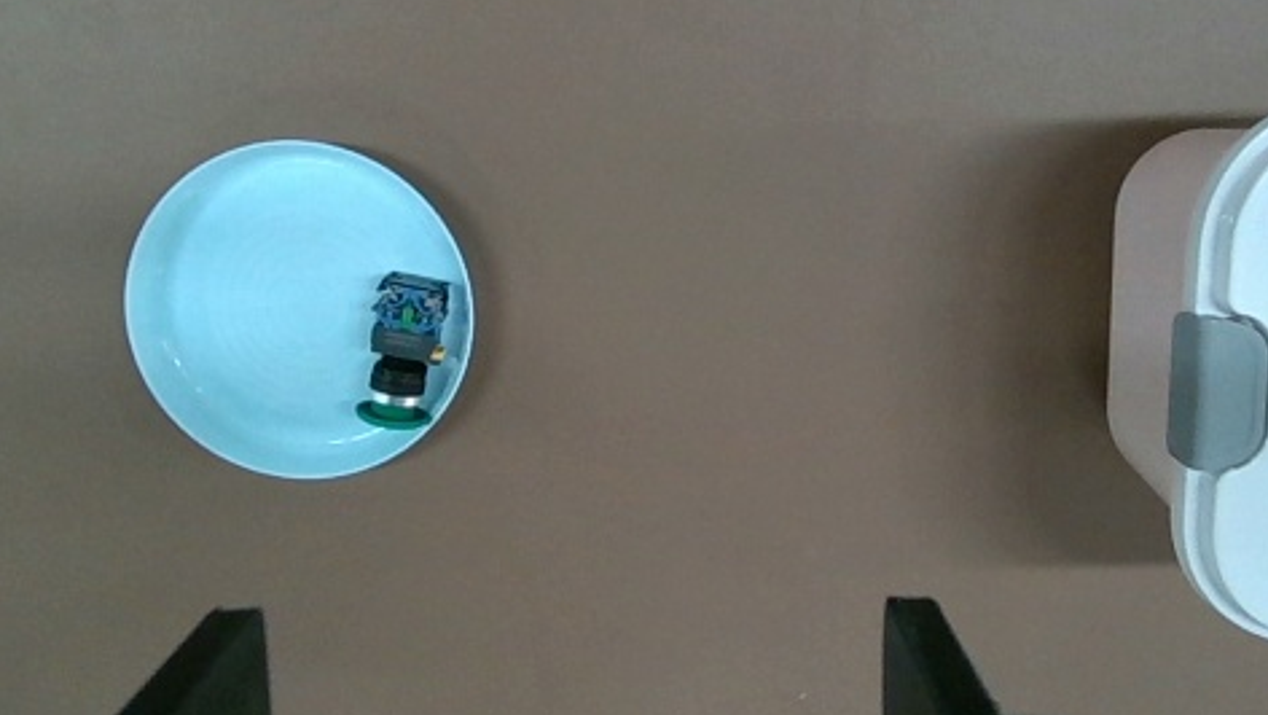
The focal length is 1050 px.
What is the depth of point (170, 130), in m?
0.555
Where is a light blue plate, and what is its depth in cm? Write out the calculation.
Position in the image: (267, 254)
Edges: (182, 426), (417, 191)
Span in the image = sqrt((417 - 182)^2 + (426 - 191)^2) = 332 px
Real span ≈ 18.2 cm
Depth = focal length * real span / span in the image = 1050 * 18.2 / 332 = 57.6 cm
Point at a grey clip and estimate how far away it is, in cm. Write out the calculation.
Position in the image: (1220, 356)
Edges: (1215, 472), (1223, 319)
Span in the image = sqrt((1223 - 1215)^2 + (472 - 319)^2) = 153 px
Real span ≈ 6.4 cm
Depth = focal length * real span / span in the image = 1050 * 6.4 / 153 = 43.9 cm
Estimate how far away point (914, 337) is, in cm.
57.5
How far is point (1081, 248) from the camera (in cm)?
56.7
